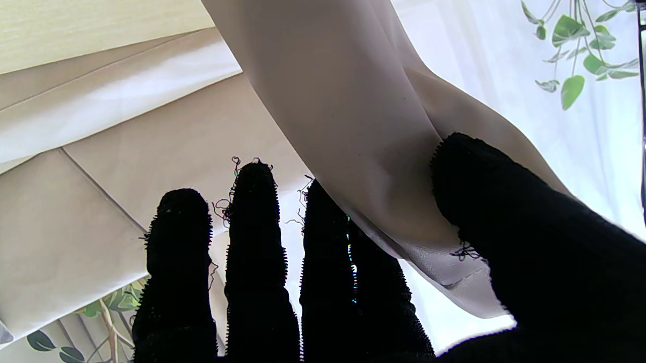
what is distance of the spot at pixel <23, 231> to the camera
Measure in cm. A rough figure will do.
41 centimetres
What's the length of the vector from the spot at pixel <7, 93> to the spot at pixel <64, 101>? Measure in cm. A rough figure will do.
6 centimetres
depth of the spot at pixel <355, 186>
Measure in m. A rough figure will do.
0.10 metres
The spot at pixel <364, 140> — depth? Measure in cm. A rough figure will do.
10 centimetres
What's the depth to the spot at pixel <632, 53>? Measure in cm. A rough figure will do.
82 centimetres
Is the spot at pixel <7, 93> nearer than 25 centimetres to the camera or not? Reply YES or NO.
NO
